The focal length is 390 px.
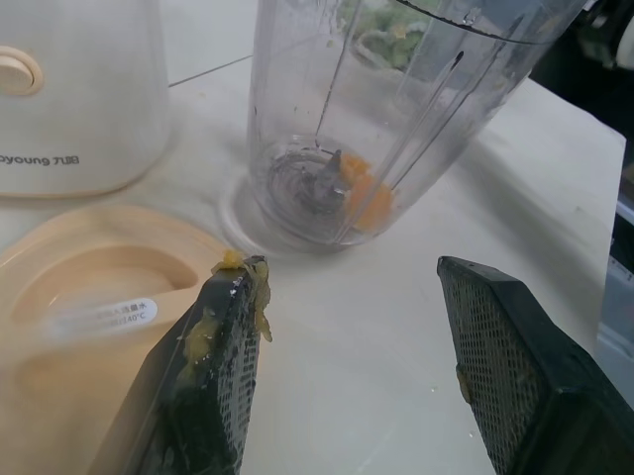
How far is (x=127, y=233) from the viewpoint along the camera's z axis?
0.20 metres

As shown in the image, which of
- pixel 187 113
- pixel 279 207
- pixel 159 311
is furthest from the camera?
pixel 187 113

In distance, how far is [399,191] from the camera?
0.662 feet

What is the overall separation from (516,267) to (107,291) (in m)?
0.28

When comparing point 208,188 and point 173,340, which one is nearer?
point 173,340

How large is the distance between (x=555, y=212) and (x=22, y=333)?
407mm

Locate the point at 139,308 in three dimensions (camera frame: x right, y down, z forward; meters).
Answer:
(-0.071, 0.030, 0.160)

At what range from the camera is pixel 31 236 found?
0.584 feet

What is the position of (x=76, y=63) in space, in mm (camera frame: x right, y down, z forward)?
(-105, -77, 174)

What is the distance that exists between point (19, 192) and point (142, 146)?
0.07 m

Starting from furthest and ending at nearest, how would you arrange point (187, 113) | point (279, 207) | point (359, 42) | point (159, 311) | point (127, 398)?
point (187, 113) > point (279, 207) > point (159, 311) > point (359, 42) > point (127, 398)

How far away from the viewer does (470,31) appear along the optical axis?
118mm

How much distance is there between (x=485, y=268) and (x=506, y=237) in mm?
258

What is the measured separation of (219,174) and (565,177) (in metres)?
0.37

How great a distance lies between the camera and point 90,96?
0.612ft

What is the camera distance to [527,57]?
129 millimetres

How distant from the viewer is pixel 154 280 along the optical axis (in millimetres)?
191

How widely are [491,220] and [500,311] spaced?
0.913 ft

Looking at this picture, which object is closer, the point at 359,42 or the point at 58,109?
the point at 359,42

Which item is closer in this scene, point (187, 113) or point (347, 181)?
point (347, 181)

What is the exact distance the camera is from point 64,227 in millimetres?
189

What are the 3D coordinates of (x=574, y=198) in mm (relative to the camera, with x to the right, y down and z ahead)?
(268, -38, 392)

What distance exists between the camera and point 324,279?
23.4cm
